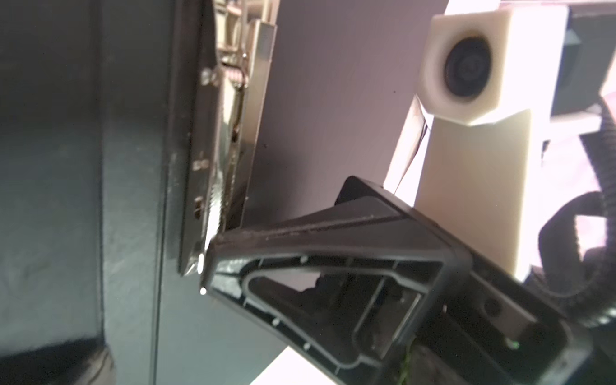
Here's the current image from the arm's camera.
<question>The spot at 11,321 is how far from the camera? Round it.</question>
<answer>6 centimeters</answer>
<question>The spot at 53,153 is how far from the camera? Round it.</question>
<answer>6 centimeters</answer>
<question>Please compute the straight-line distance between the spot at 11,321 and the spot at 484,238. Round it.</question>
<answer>15 centimeters</answer>
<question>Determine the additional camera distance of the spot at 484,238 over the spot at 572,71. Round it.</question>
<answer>2 centimeters</answer>
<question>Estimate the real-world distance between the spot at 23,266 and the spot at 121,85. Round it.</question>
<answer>4 centimeters</answer>
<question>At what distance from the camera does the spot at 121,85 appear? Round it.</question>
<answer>6 centimeters</answer>
